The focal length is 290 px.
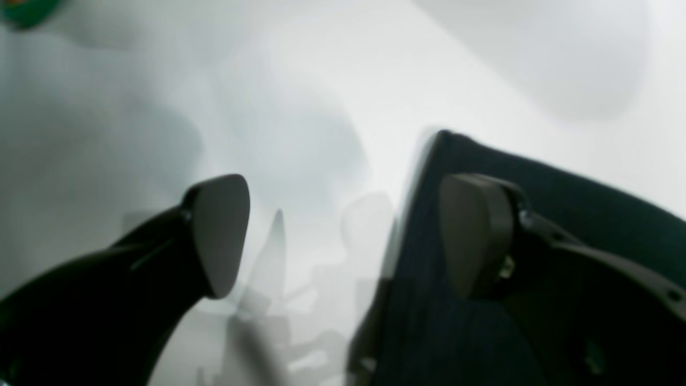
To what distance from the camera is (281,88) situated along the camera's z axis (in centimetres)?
17.4

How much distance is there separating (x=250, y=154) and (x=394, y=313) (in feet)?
0.40

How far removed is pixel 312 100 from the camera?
0.567 ft

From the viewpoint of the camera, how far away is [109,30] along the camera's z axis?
0.586 feet

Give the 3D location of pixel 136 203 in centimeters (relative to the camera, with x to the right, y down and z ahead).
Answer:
(-12.3, 0.5, 16.8)

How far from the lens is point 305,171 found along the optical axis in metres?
0.17

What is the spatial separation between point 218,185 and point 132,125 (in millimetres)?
132

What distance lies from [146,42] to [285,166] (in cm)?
11.9

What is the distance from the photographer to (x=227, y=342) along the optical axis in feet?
0.53

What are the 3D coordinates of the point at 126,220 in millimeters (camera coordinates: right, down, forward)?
(-128, 14, 167)

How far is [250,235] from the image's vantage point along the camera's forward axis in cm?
16.5

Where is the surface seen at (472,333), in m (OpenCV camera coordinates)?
(0.067, 0.075, 0.158)

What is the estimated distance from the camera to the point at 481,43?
175 millimetres

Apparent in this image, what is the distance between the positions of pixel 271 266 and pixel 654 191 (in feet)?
0.74

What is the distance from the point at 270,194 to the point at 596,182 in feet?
0.62

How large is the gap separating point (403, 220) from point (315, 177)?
55 mm

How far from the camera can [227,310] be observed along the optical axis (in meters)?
0.16

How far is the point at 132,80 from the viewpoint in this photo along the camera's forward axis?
17.5 cm
